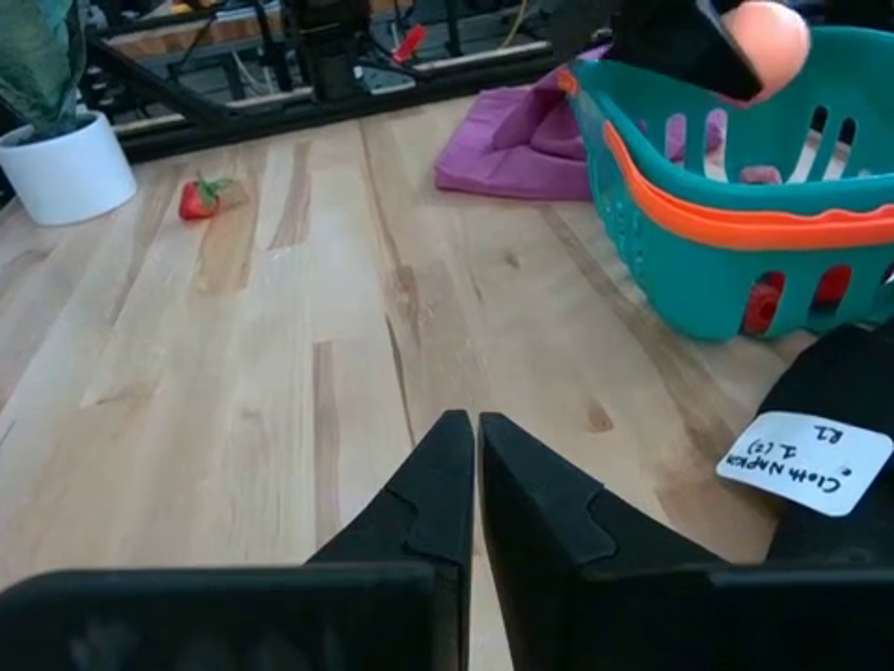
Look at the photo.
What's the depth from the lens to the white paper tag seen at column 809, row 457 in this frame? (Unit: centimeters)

21cm from the camera.

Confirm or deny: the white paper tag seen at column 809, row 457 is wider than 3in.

no

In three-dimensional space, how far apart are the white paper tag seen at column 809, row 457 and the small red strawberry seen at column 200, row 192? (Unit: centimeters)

Somewhere around 48cm.

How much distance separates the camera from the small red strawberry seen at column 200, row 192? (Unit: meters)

The camera is 0.52m from the small red strawberry seen at column 200, row 192.

